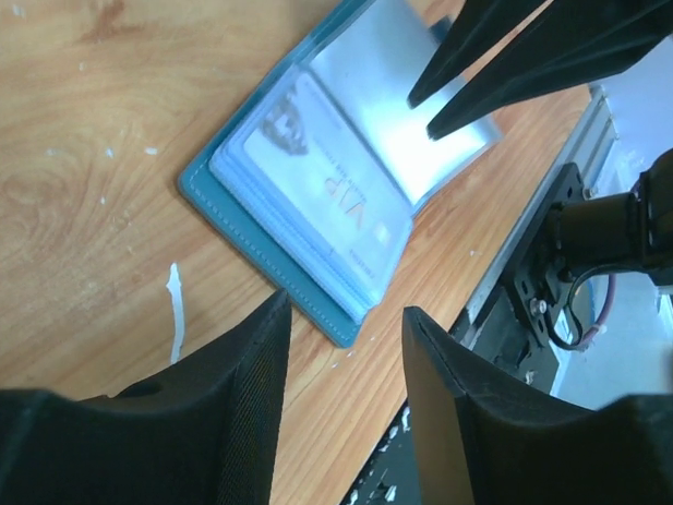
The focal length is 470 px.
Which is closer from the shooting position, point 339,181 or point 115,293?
point 115,293

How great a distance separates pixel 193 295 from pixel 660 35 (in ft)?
0.578

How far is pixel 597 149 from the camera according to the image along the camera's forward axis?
1.748 ft

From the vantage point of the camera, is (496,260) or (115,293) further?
(496,260)

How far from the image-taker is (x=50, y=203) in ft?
0.459

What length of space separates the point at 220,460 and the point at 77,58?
139mm

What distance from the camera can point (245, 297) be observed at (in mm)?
182

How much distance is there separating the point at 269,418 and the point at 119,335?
66 millimetres

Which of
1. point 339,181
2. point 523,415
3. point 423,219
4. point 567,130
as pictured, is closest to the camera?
point 523,415

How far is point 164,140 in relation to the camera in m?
0.167

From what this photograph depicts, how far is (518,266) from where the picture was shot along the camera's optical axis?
1.093 ft

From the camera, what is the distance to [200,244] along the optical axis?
6.76 inches

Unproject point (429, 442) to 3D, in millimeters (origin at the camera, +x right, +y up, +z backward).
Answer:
(20, -40, -98)

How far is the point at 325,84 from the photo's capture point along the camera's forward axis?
21.2 centimetres

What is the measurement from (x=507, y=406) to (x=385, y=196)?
16.3cm

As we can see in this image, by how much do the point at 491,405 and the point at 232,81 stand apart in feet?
0.543

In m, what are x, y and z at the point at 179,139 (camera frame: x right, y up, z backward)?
(-0.056, 0.041, -0.171)

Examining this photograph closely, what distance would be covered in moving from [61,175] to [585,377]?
1.400 ft

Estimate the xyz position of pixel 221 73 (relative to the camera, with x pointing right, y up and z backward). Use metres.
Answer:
(-0.045, 0.071, -0.188)

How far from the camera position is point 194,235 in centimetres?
17.1

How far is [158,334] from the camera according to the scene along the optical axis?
157 mm

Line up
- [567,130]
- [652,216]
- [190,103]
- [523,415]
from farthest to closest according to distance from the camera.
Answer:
[567,130], [652,216], [190,103], [523,415]

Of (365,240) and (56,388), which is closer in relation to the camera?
(56,388)
